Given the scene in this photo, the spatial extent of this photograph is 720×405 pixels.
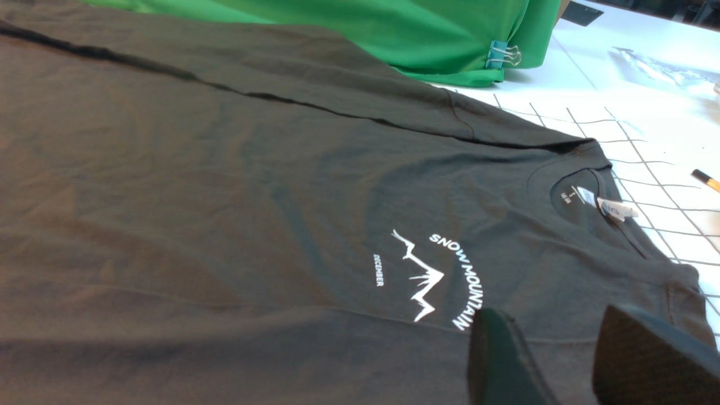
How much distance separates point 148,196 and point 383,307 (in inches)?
7.01

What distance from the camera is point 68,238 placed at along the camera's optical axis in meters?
0.31

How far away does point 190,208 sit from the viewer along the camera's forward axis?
1.147 ft

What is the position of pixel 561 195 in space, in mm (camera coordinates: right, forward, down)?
(175, 469, -15)

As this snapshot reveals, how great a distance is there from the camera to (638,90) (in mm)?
757

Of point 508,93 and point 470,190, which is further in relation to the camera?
point 508,93

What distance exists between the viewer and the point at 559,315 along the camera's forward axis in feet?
1.12

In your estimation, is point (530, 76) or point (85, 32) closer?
point (85, 32)

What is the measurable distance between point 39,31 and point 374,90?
34.0 cm

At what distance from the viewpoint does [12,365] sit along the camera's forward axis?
0.24 m

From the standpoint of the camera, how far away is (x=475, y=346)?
9.4 cm

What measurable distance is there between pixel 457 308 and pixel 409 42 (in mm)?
395

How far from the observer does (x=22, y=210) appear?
31.6cm

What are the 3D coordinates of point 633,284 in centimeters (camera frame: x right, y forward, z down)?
(19.7, 38.4, 5.5)

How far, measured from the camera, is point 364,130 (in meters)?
0.49

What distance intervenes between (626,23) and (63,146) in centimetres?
110.9

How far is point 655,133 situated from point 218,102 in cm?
51.9

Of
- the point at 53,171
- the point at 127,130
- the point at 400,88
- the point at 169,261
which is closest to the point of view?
the point at 169,261

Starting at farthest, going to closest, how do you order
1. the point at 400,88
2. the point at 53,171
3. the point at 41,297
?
1. the point at 400,88
2. the point at 53,171
3. the point at 41,297

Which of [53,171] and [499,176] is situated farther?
[499,176]

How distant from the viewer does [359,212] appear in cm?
38.5

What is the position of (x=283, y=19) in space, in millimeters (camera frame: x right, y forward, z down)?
(-102, 604, -227)

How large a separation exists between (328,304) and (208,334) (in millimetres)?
71
